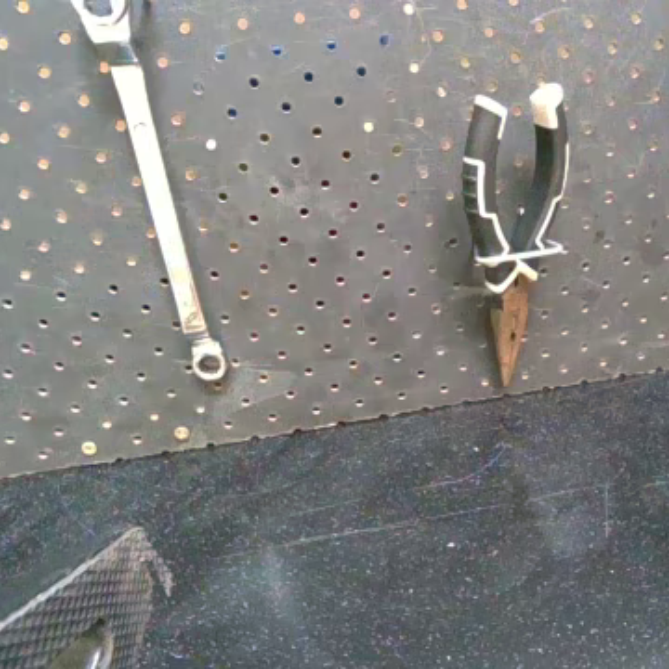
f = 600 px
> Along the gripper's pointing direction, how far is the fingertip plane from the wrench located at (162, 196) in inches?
~8.3 inches
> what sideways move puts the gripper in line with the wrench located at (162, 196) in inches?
left 5.6 inches
